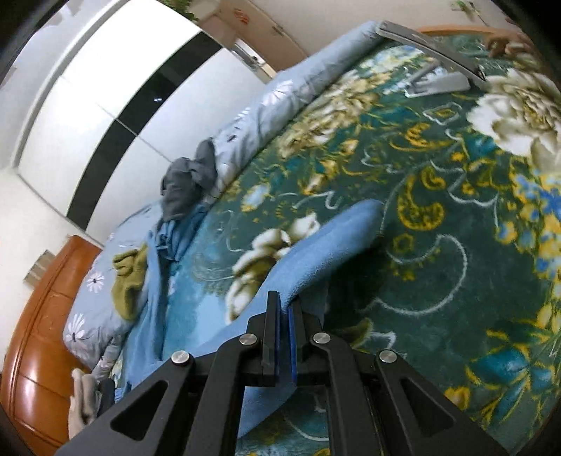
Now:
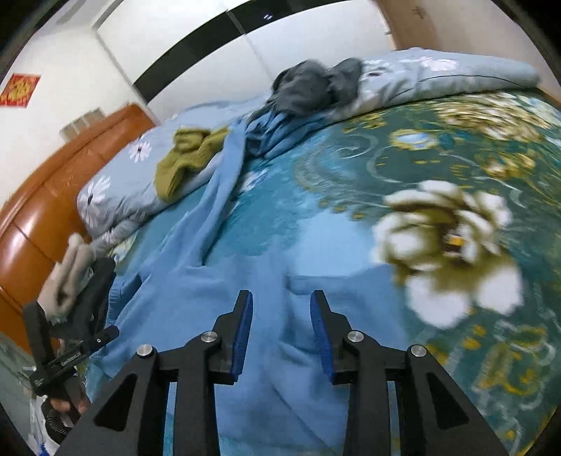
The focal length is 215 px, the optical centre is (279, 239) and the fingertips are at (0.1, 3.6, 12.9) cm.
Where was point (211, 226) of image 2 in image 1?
[154, 332]
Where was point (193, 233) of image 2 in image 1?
[146, 341]
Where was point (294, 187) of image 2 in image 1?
[192, 282]
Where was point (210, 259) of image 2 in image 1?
[164, 354]
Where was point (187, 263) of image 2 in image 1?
[150, 363]
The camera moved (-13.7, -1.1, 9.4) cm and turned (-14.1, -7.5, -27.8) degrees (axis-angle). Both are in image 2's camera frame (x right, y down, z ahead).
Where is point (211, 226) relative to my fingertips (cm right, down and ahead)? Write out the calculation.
In image 1: (154, 332)
Lens distortion: too large to triangulate
Estimated depth ~ 31.6 cm
Right of the camera ~ -10.3 cm
Down from the camera ~ -2.1 cm
Offset = (right, down, depth) - fingertips = (-10.3, -2.1, 31.6) - (0.1, 3.6, 12.9) = (-10.4, -5.7, 18.7) cm
Between the fingers? no
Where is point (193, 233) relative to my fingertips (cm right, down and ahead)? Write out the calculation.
In image 1: (146, 341)
Lens distortion: too large to triangulate
Estimated depth ~ 32.5 cm
Right of the camera ~ -13.7 cm
Down from the camera ~ -0.9 cm
Offset = (right, down, depth) - fingertips = (-13.7, -0.9, 32.5) - (0.1, 3.6, 12.9) = (-13.8, -4.5, 19.6) cm
Between the fingers? no
